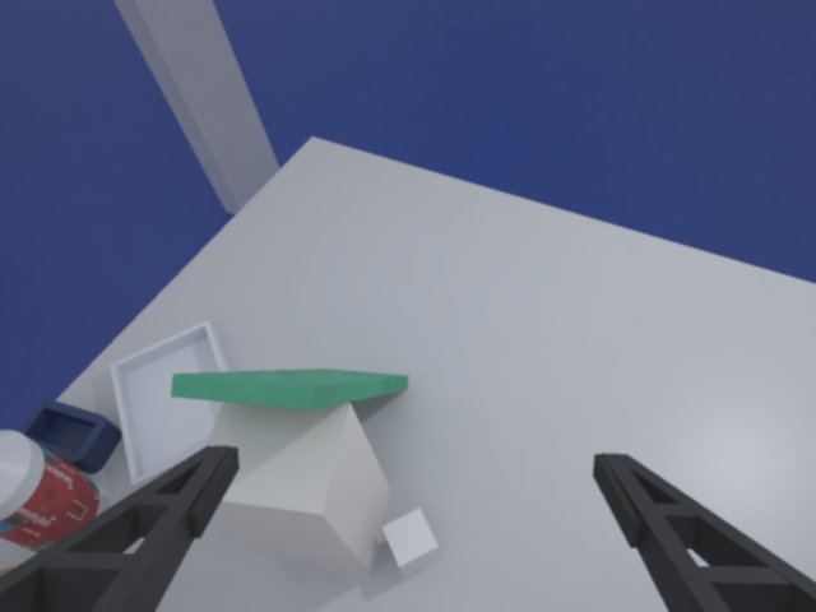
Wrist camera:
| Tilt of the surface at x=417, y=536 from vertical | 90° |
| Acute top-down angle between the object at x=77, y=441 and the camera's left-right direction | 19° |
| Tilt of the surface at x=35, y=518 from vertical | 0° |
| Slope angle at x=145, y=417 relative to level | 0° |
